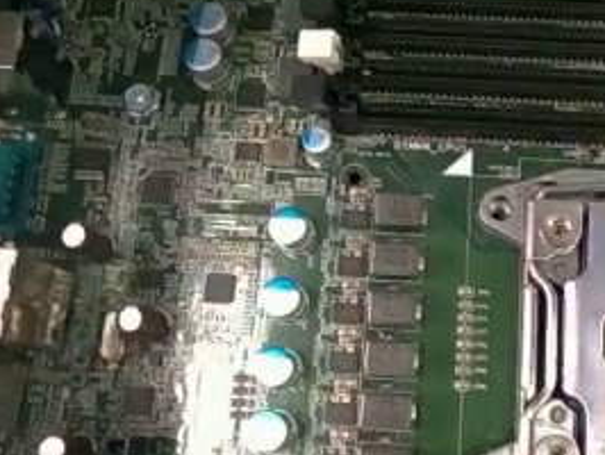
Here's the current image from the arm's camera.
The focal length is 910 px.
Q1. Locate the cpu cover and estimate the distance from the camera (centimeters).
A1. (565,333), 18.1 cm

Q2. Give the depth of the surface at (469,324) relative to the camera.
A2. Around 18.9 cm.

